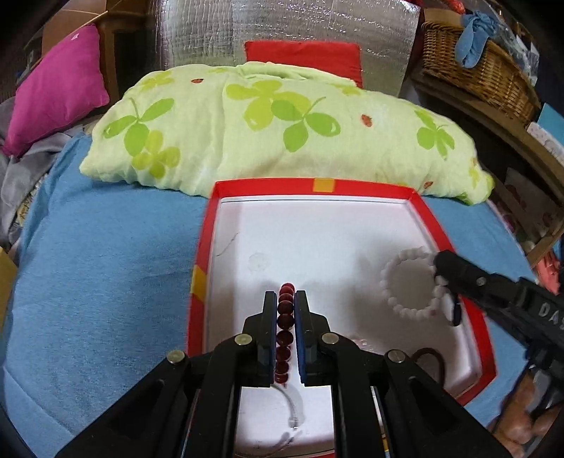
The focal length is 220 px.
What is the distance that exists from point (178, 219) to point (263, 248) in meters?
0.111

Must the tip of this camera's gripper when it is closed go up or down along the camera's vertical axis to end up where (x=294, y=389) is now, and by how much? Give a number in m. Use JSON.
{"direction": "down", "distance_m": 0.071}

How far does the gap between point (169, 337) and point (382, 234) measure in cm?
23.9

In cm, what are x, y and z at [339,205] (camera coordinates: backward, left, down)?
(-25.3, -7.0, -4.4)

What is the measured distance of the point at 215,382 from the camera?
0.183 ft

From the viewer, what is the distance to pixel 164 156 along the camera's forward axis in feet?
0.705

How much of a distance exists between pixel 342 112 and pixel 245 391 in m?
0.316

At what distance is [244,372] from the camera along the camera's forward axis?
68 mm

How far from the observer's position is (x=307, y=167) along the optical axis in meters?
0.254

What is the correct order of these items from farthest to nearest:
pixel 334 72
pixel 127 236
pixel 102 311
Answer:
pixel 334 72
pixel 127 236
pixel 102 311

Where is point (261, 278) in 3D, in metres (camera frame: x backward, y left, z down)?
(-0.187, 0.018, 0.032)

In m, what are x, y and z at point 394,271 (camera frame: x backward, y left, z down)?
(-0.199, -0.116, 0.030)

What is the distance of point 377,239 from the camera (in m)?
0.225

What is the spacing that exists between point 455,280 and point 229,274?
0.586 feet

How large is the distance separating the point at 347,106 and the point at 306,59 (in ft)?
1.698

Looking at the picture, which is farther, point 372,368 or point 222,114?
point 222,114

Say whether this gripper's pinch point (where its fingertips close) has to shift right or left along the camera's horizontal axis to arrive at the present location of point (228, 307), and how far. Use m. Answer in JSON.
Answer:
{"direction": "left", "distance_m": 0.043}

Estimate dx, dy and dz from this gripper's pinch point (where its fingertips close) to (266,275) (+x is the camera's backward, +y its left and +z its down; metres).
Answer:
(-0.059, 0.013, -0.005)

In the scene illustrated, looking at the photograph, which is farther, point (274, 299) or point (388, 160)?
point (388, 160)

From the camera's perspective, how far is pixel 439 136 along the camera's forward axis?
0.819 ft

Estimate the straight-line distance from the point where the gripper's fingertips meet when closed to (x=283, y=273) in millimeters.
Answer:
61

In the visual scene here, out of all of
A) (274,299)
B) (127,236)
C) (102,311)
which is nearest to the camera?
(274,299)

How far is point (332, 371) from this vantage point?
0.067m

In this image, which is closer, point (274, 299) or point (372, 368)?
point (372, 368)

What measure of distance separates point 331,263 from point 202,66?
427 millimetres

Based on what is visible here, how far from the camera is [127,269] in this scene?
18.2 cm

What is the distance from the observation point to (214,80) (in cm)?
23.8
